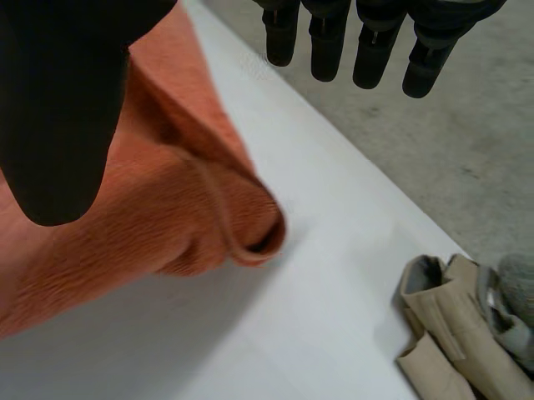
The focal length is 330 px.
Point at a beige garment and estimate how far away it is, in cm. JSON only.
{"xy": [440, 300], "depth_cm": 26.5}
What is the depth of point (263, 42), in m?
0.70
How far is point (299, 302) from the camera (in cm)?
24.2
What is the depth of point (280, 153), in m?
0.40
